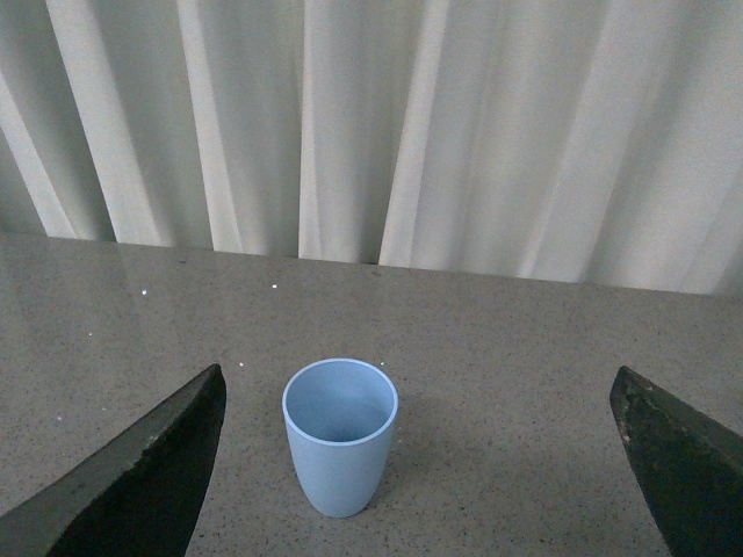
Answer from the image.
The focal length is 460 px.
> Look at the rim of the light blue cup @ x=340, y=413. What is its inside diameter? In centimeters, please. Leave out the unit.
7.4
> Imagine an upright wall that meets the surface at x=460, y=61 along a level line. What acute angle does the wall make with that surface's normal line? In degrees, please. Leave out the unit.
86
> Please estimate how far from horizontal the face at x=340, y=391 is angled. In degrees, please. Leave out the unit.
86
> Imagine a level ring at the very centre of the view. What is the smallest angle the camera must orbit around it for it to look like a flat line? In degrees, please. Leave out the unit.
31
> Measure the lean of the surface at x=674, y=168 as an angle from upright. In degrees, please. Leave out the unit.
4
